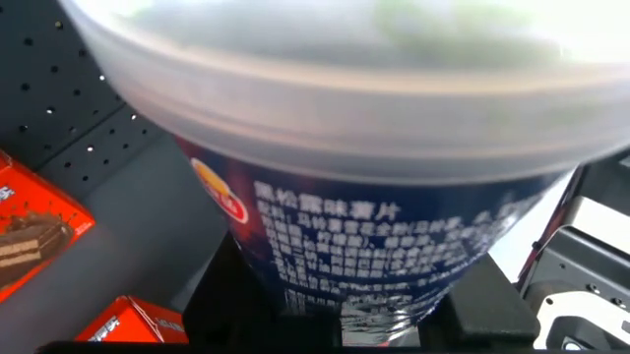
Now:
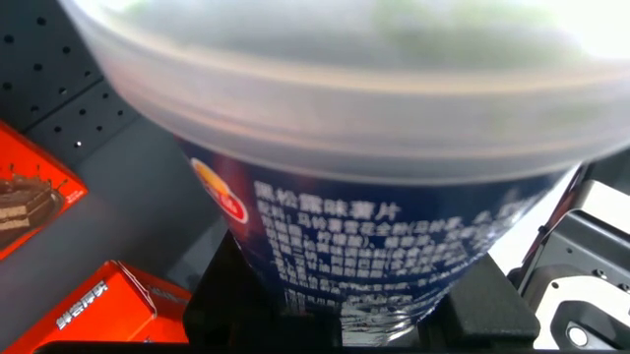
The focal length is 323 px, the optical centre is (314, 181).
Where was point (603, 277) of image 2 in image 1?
[596, 292]
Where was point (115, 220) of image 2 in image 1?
[122, 250]
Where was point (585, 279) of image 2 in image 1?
[578, 295]
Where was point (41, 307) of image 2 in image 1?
[52, 337]
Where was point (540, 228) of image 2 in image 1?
[534, 244]
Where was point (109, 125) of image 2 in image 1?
[116, 158]
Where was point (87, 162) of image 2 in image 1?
[94, 195]
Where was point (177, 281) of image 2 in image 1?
[182, 309]
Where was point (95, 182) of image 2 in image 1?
[103, 213]
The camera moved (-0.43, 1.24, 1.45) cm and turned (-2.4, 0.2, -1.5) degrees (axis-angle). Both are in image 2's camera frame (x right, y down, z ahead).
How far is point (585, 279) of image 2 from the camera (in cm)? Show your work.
Match in image 1: (578, 295)
Lens distortion: small
Corrected for the turn = (578, 295) rotated by (2.4, -0.2, 1.5) degrees = (570, 286)
Parallax in x = 570 - 585 = -15 px
Pixels from centre = 570 - 314 = 256 px
Depth = (focal length * move right - pixels from centre * move ahead) / parallax = (323 * (-0.43) - 256 * 1.45) / (-15) = (-138.89 - 371.2) / (-15) = -510.09 / (-15) = 34.0 cm
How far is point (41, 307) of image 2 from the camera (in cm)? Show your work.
Match in image 1: (52, 337)
Lens distortion: small
Corrected for the turn = (52, 337) rotated by (2.4, -0.2, 1.5) degrees = (51, 314)
Parallax in x = 51 - 41 = 10 px
Pixels from centre = 51 - 314 = -263 px
Depth = (focal length * move right - pixels from centre * move ahead) / parallax = (323 * (-0.43) - (-263) * 1.45) / 10 = (-138.89 - (-381.35)) / 10 = 242.46 / 10 = 24.2 cm
